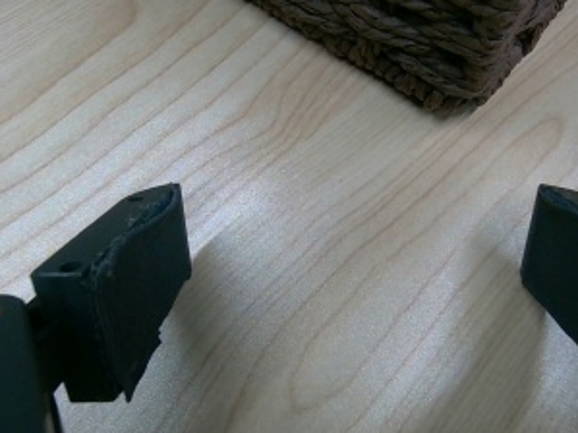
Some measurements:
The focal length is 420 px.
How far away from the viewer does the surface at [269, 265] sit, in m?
Approximately 0.106 m.
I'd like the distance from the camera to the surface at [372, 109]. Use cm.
Maybe 12.3 cm.
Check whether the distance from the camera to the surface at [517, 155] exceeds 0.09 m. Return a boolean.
True
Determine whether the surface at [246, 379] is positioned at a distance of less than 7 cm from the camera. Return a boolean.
False
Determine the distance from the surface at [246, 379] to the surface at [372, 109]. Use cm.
Somewhere around 8.2 cm.
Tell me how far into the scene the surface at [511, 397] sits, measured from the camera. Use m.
I'd estimate 0.088 m.
